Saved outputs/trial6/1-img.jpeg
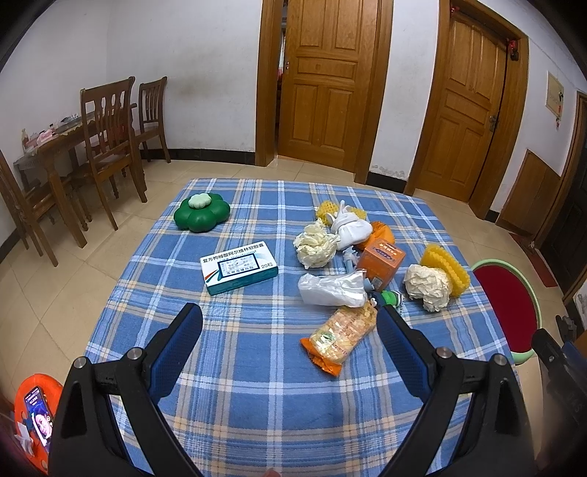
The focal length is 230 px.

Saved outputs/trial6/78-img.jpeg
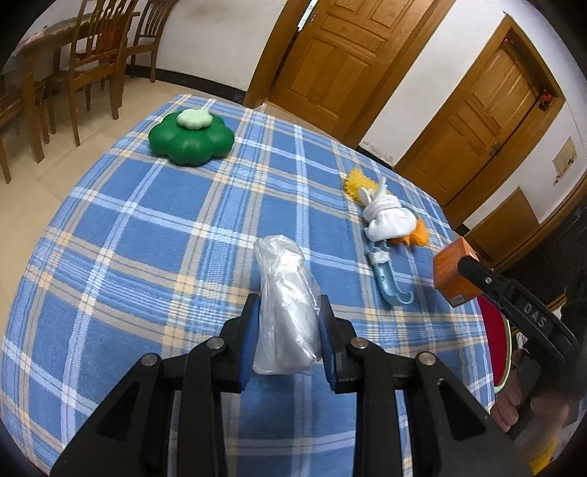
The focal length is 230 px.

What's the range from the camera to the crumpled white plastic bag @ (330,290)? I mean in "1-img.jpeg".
Roughly 22.2 centimeters
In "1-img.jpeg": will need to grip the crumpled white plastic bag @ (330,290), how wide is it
Roughly 3.3 centimeters
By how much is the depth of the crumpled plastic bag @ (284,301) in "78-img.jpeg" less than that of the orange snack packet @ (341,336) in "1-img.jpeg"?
9.8 centimeters
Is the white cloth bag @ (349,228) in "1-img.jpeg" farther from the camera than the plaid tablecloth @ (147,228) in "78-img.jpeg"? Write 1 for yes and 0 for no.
1
